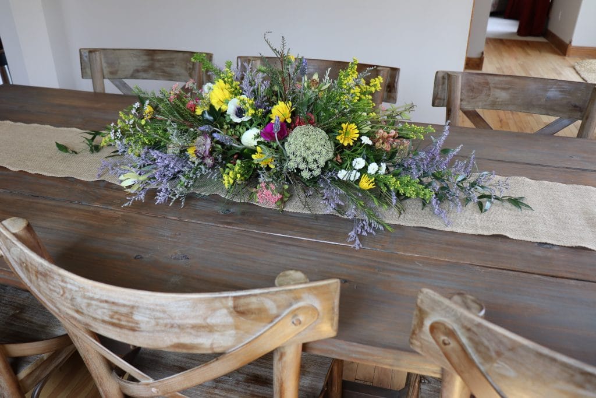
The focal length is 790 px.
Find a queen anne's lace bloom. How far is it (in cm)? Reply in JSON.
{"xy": [308, 150], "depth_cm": 145.9}
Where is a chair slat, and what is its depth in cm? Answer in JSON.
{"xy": [138, 66], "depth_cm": 221.9}
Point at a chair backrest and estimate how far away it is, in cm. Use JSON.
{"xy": [335, 70], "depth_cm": 211.6}
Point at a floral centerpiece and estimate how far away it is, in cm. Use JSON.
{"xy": [291, 144], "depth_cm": 146.4}
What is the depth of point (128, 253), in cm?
140.4
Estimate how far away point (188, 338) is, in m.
1.16
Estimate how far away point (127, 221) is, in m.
1.49
